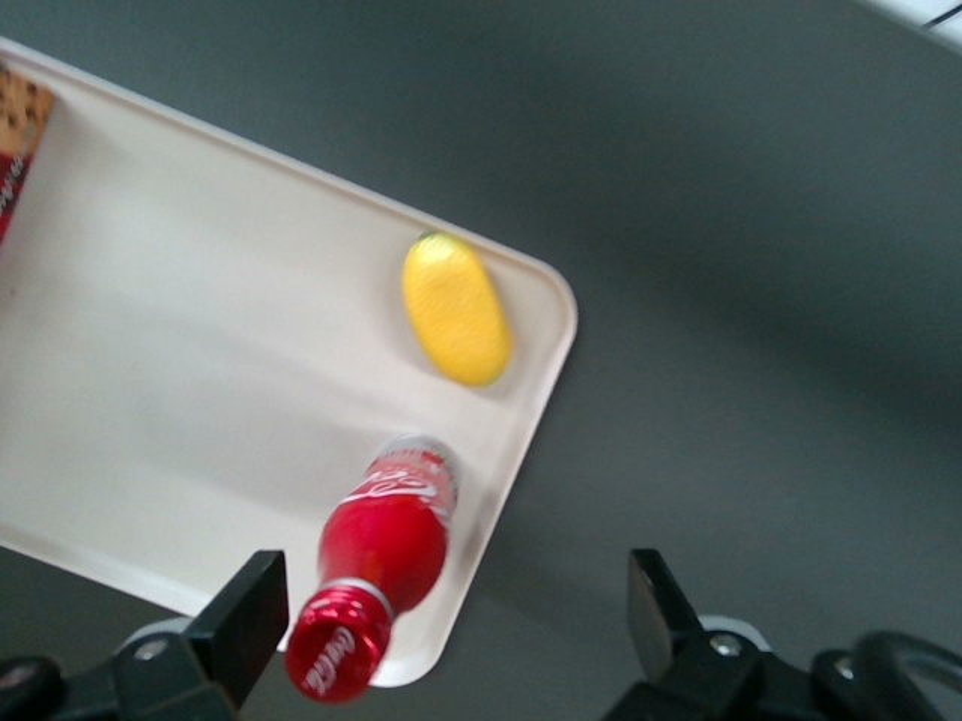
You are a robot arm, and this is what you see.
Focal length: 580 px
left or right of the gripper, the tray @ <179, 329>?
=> Left
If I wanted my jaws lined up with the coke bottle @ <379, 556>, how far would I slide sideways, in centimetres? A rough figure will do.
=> Left: 3 cm
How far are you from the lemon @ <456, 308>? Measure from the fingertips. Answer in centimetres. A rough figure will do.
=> 16 cm
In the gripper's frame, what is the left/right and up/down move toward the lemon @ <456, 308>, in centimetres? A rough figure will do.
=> Left: 1 cm, then up: 6 cm
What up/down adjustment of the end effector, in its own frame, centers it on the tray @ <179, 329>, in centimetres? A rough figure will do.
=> Up: 5 cm
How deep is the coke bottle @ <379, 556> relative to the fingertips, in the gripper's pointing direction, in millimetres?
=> 50 mm
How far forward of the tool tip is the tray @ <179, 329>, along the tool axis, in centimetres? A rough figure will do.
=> 19 cm
